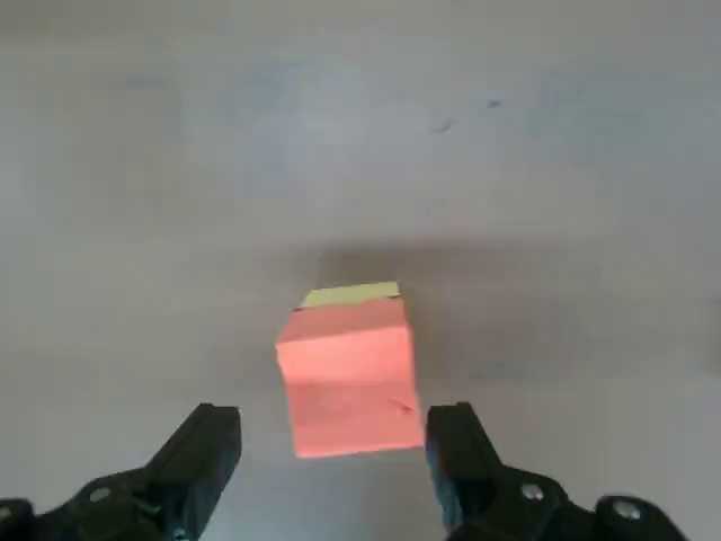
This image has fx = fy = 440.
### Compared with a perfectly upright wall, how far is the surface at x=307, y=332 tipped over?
1°.

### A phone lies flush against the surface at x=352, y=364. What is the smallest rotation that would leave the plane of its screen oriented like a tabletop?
2°.

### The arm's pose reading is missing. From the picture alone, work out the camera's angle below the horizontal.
80°.

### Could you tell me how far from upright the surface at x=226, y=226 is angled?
90°.

